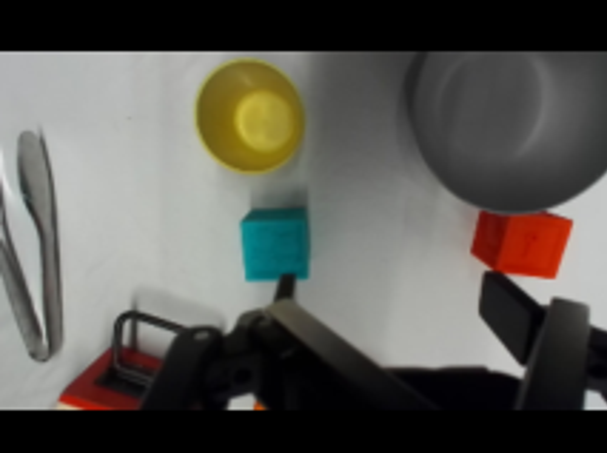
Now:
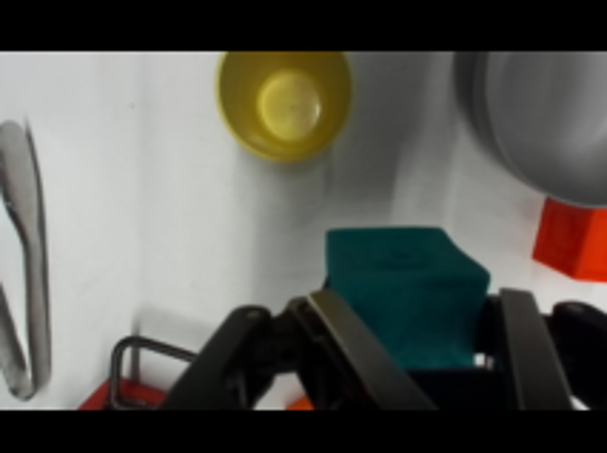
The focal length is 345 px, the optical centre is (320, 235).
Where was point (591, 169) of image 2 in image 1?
[516, 180]
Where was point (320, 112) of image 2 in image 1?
[288, 125]
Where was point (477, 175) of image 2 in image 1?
[423, 181]
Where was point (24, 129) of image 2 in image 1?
[38, 137]
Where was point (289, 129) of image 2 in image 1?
[262, 141]
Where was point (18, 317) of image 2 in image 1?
[35, 294]
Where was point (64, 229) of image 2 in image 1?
[72, 220]
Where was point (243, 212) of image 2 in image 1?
[224, 209]
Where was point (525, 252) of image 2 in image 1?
[466, 247]
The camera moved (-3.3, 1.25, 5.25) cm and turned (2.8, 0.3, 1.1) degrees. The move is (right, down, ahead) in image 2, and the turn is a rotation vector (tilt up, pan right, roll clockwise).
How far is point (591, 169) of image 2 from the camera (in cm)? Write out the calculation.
Same point in image 1: (516, 180)
Lens distortion: small
With the camera's turn undone = (516, 180) rotated by (-2.8, -0.3, -1.1) degrees = (511, 194)
Parallax in x = 511 - 591 = -80 px
Pixels from centre = 511 - 320 = 191 px
Depth = (focal length * move right - pixels from centre * move ahead) / parallax = (345 * (-3.3) - 191 * 5.25) / (-80) = (-1138.5 - 1002.75) / (-80) = -2141.25 / (-80) = 26.8 cm
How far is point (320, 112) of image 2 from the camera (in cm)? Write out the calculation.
Same point in image 1: (288, 125)
Lens distortion: small
With the camera's turn undone = (288, 125) rotated by (-2.8, -0.3, -1.1) degrees = (285, 144)
Parallax in x = 285 - 320 = -35 px
Pixels from centre = 285 - 320 = -35 px
Depth = (focal length * move right - pixels from centre * move ahead) / parallax = (345 * (-3.3) - (-35) * 5.25) / (-35) = (-1138.5 - (-183.75)) / (-35) = -954.75 / (-35) = 27.3 cm
